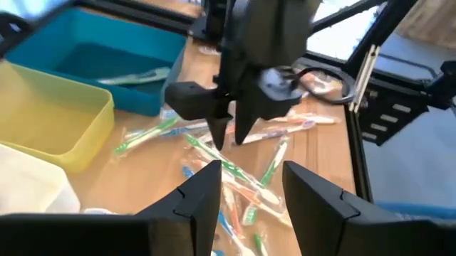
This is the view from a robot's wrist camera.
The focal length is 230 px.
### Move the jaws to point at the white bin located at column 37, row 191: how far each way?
27.7 centimeters to the left, 13.2 centimeters down

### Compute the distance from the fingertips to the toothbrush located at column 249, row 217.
25.6 centimeters

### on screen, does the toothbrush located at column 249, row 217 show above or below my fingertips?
below

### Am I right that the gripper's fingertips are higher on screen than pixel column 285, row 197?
yes

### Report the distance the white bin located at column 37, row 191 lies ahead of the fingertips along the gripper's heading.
16.9 centimeters

